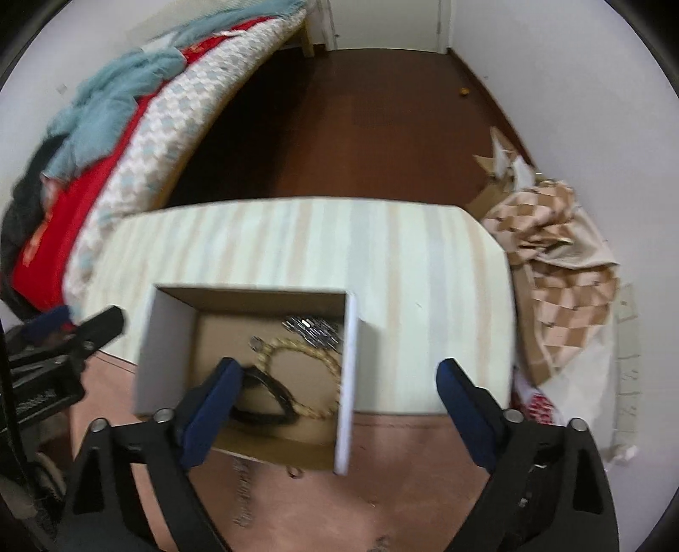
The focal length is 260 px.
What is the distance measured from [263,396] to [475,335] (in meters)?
0.200

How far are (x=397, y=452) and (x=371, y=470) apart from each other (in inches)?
1.11

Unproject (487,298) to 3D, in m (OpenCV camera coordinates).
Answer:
(0.142, 0.010, 0.219)

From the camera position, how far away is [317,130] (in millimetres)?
991

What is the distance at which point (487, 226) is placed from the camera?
1.718 ft

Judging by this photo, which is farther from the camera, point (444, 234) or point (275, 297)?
point (444, 234)

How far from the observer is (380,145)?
920 mm

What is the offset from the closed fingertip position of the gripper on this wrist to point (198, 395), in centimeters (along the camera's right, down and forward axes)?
(-5.1, 0.2, -5.0)

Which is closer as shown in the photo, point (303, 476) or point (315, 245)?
point (303, 476)

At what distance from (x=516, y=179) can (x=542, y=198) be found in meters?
0.154

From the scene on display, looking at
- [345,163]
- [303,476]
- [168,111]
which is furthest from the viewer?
[345,163]

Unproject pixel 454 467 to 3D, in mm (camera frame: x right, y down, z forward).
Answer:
(104, 161, 176)

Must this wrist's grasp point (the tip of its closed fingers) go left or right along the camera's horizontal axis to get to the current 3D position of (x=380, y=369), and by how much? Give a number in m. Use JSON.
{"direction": "right", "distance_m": 0.035}

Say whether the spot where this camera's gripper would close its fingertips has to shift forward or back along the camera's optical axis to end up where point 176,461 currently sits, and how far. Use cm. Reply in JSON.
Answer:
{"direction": "back", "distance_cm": 8.0}

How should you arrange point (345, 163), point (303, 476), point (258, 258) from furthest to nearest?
point (345, 163), point (258, 258), point (303, 476)

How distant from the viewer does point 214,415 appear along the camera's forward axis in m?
0.081

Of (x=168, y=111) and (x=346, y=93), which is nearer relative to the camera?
(x=168, y=111)

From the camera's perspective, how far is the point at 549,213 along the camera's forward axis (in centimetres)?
40.4

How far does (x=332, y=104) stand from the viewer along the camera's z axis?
1.065 metres

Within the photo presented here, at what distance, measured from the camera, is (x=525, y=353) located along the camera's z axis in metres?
0.446

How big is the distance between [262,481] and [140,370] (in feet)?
0.492

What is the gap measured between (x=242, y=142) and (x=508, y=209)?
110.7cm

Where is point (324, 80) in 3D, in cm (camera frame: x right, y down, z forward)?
(-7.9, -122.8, 118.7)

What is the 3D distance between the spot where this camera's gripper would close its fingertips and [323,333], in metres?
0.098

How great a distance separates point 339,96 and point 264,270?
1.287 m

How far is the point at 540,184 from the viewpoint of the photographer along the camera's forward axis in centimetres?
54.0

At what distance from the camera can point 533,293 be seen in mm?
449
